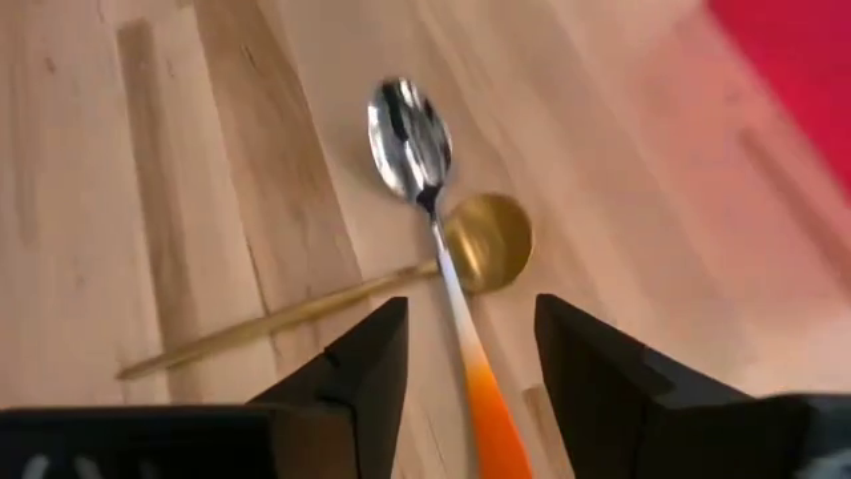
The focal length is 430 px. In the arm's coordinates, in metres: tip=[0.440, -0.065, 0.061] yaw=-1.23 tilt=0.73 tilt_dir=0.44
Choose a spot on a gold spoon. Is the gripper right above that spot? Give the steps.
Gold spoon: at (492, 242)
Where the gripper would land: (475, 346)
Error right in the image ≈ 0.008 m
Error up in the image ≈ 0.041 m
Image right, in the arm's axes = (cos(yaw), sin(yaw)) = (cos(-1.23), sin(-1.23)) = (0.334, -0.942)
Image up, in the arm's axes = (-sin(yaw), cos(yaw)) = (0.942, 0.334)
Move = error right · image right + error up · image up = 0.008 · (0.334, -0.942) + 0.041 · (0.942, 0.334) = (0.041, 0.006) m
Goal = tip + move = (0.440, -0.065) + (0.041, 0.006) = (0.481, -0.059) m
Length of the move = √(0.041² + 0.006²) = 0.041 m
Lined up (within 0.02 m)? 0.041 ≥ 0.02, so no
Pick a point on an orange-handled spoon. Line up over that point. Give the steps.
Orange-handled spoon: at (424, 147)
Where the gripper would land: (475, 346)
Error right in the image ≈ -0.019 m
Error up in the image ≈ 0.082 m
Image right, in the arm's axes = (cos(yaw), sin(yaw)) = (cos(-1.23), sin(-1.23)) = (0.334, -0.942)
Image up, in the arm's axes = (-sin(yaw), cos(yaw)) = (0.942, 0.334)
Move = error right · image right + error up · image up = -0.019 · (0.334, -0.942) + 0.082 · (0.942, 0.334) = (0.071, 0.045) m
Goal = tip + move = (0.440, -0.065) + (0.071, 0.045) = (0.511, -0.020) m
Length of the move = √(0.071² + 0.045²) = 0.084 m
Lined up before moving (within 0.02 m)? 0.084 ≥ 0.02, so no
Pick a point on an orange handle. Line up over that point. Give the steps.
Orange handle: at (482, 398)
Where the gripper would land: (475, 346)
Error right in the image ≈ 0.002 m
Error up in the image ≈ -0.020 m
Image right, in the arm's axes = (cos(yaw), sin(yaw)) = (cos(-1.23), sin(-1.23)) = (0.334, -0.942)
Image up, in the arm's axes = (-sin(yaw), cos(yaw)) = (0.942, 0.334)
Move = error right · image right + error up · image up = 0.002 · (0.334, -0.942) + (-0.020) · (0.942, 0.334) = (-0.018, -0.009) m
Goal = tip + move = (0.440, -0.065) + (-0.018, -0.009) = (0.422, -0.074) m
Length of the move = √((-0.018)² + (-0.009)²) = 0.02012 m
Lined up before moving (within 0.02 m)? 0.02012 ≥ 0.02, so no
